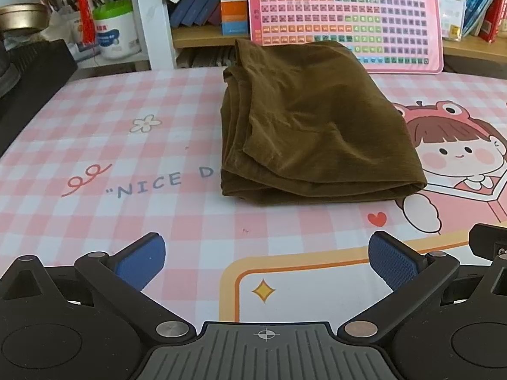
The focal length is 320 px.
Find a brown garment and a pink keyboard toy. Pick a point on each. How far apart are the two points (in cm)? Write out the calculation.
Brown garment: at (319, 128), depth ≈ 27.8 cm
Pink keyboard toy: at (342, 3), depth ≈ 42.1 cm
Offset across the image ≈ 20.8 cm
Depth offset = 42.1 - 27.8 = 14.3 cm
Straight-line distance = √(offset across the image² + depth offset²) = √(20.8² + 14.3²) = 25.2 cm
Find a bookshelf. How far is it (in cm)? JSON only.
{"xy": [504, 54], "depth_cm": 47.3}
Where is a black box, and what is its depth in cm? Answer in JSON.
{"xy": [4, 119], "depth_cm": 32.8}
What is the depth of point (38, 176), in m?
0.293
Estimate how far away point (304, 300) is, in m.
0.198
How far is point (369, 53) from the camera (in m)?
0.441
